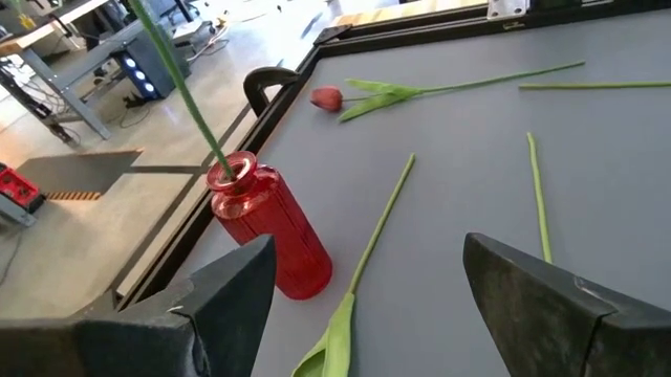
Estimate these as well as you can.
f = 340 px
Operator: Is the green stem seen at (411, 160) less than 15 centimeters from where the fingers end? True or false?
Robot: False.
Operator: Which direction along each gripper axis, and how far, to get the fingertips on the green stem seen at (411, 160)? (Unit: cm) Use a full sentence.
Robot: The fingertips will meet the green stem seen at (411, 160) after a gripper-frame move of 6.6 centimeters right, 3.7 centimeters down and 25.5 centimeters forward.
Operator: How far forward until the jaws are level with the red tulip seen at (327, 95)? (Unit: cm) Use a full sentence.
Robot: Along the tool axis, the red tulip seen at (327, 95) sits beyond the tool tip by 38.4 centimeters.
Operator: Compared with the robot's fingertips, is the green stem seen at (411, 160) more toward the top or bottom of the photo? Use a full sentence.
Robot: The green stem seen at (411, 160) is nearer the top of the photo than the robot's fingertips.
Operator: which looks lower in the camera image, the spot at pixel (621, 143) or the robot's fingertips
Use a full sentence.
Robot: In the camera image, the robot's fingertips appear lower than the spot at pixel (621, 143).
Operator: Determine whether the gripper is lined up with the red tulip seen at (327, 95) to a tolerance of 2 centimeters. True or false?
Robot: False.
